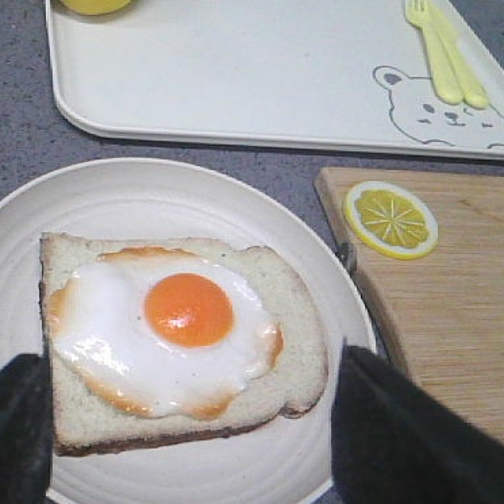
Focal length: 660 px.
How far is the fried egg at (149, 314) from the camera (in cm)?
30.1
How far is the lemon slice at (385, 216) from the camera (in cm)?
37.8
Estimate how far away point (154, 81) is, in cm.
45.2
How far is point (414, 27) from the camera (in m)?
0.593
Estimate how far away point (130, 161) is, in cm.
36.0
